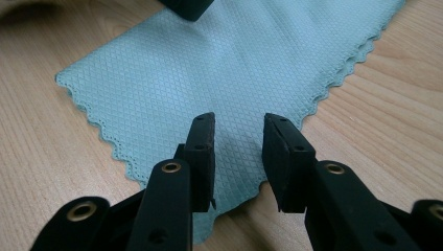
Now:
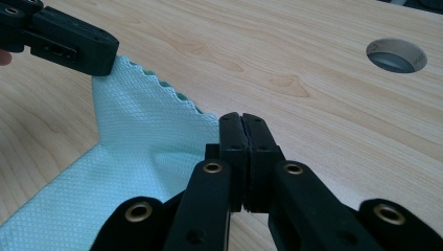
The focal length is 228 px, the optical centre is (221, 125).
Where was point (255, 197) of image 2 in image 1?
on the gripper
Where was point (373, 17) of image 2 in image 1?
out of view
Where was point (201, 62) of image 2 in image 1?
out of view
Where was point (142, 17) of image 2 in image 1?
out of view
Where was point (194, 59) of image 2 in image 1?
out of view
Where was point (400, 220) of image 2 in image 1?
on the gripper
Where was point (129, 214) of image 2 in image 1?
on the gripper
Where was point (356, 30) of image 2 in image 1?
out of view
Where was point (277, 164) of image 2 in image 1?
on the gripper
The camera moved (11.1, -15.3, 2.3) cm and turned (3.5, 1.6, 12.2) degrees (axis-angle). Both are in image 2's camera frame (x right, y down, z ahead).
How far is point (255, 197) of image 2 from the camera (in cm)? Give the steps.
In image 1: it moves with the camera, so can't triangulate
Depth by eye ≈ 8.0 cm
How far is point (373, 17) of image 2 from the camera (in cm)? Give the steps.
In image 1: out of view, so can't triangulate
Depth by eye ≈ 25.0 cm
